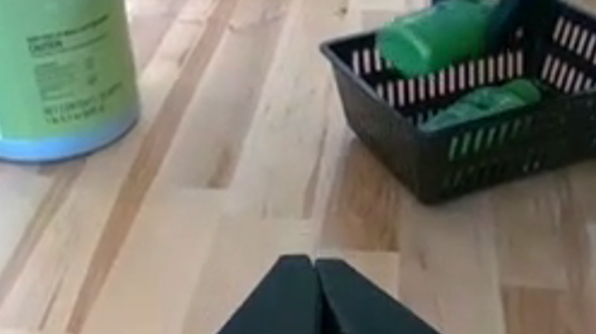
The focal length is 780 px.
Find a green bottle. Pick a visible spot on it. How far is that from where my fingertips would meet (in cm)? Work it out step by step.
Where the fingertips would meet: pixel (317, 309), depth: about 11.0 cm
Green bottle: pixel (428, 37), depth: about 40.4 cm
Ahead = object depth - fingertip depth = 40.4 - 11.0 = 29.4 cm
Right of the fingertips: about 8.5 cm
Down from the fingertips: about -8.9 cm
Total distance = sqrt(ahead^2 + right^2 + down^2) = sqrt(29.4^2 + 8.5^2 + (-8.9)^2) = 31.9 cm
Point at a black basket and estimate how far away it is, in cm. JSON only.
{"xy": [515, 142], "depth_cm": 38.7}
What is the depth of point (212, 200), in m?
0.415
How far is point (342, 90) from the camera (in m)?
0.433
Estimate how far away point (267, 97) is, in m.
0.503
